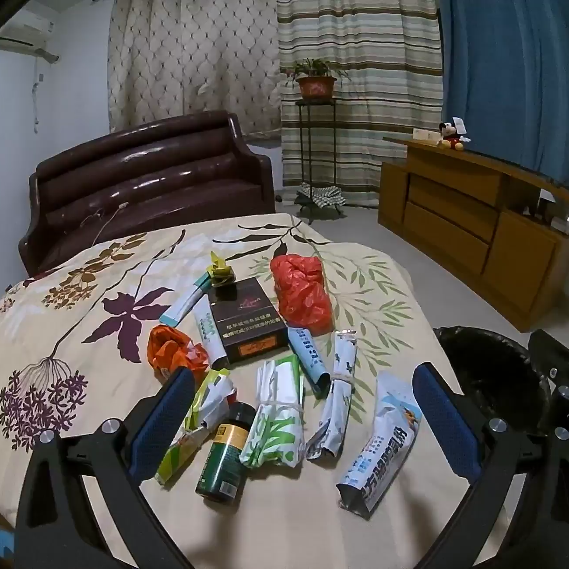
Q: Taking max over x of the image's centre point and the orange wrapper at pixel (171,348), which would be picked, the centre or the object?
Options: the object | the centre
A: the centre
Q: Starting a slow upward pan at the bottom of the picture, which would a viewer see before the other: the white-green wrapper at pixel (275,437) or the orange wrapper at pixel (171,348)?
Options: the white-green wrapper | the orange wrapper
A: the white-green wrapper
